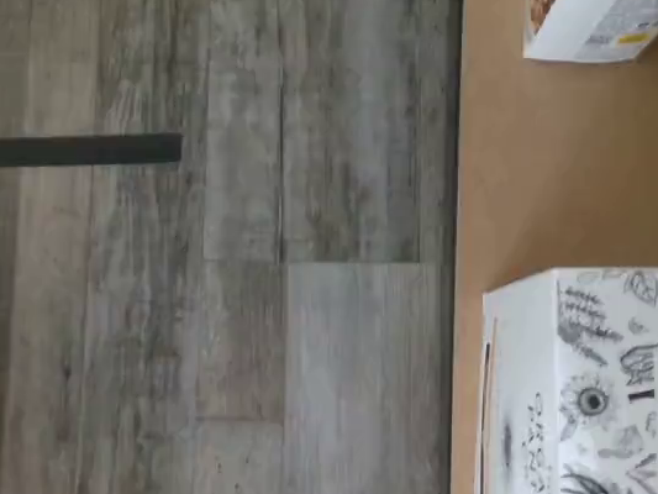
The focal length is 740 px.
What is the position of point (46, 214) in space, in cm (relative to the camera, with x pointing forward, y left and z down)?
(47.9, 17.7, -2.0)

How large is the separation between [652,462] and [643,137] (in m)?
0.23

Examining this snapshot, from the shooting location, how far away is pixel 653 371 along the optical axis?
191 mm

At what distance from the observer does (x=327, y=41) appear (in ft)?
1.56

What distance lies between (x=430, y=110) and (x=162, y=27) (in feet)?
0.59

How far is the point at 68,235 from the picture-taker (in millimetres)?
476

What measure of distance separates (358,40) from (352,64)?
0.64 inches

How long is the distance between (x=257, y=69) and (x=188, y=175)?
0.263 feet

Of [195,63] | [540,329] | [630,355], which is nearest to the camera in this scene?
[630,355]

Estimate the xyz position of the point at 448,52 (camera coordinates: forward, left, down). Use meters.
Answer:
(0.467, -0.075, -0.122)

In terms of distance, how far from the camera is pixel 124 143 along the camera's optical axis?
47.9 cm

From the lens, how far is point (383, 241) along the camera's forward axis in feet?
1.50

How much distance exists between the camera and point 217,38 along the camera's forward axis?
0.48 metres

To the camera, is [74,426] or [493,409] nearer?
[493,409]

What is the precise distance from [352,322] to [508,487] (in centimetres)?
20.6

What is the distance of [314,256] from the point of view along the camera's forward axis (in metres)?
0.46

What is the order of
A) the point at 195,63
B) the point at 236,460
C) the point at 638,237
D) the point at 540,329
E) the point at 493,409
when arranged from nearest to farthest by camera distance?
the point at 540,329 → the point at 493,409 → the point at 638,237 → the point at 236,460 → the point at 195,63

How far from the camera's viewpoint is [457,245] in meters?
0.38

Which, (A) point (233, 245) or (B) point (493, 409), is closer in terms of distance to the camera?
(B) point (493, 409)

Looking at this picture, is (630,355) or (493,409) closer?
(630,355)

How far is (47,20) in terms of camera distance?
1.616 ft

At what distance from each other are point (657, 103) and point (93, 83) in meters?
0.34

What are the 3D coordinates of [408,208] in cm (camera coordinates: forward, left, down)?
(45.9, -4.9, -2.4)
